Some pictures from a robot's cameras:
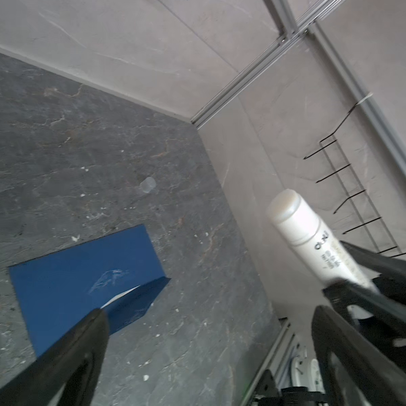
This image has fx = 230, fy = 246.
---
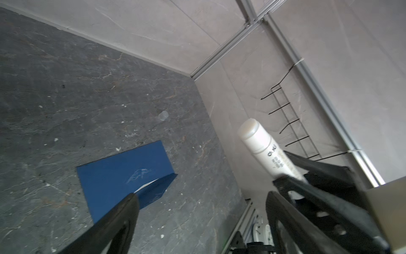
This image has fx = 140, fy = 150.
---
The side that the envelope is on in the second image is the left.
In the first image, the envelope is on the left.
